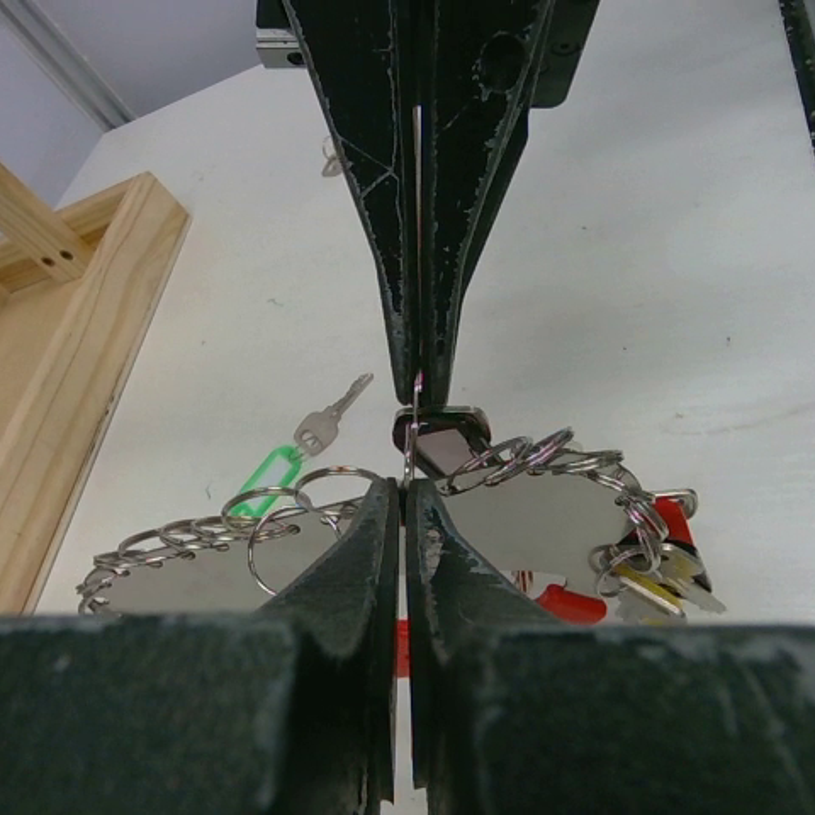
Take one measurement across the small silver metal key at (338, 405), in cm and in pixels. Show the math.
Real size ≈ 5.2 cm
Edges: (301, 448), (367, 374)
Size in pixels = √((367 - 301)² + (448 - 374)²) = 99 px
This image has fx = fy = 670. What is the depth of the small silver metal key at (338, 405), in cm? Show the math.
Depth = focal length · real size / size in pixels = 670 · 5.2 / 99 = 35.2 cm
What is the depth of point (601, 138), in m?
0.373
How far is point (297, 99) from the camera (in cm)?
59.1
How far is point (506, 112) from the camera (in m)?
0.116
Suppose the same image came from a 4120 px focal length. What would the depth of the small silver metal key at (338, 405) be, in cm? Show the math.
Depth = focal length · real size / size in pixels = 4120 · 5.2 / 99 = 216.4 cm
